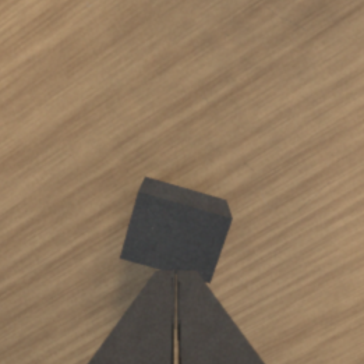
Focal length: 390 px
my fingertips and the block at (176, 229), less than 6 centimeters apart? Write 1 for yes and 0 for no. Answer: 1
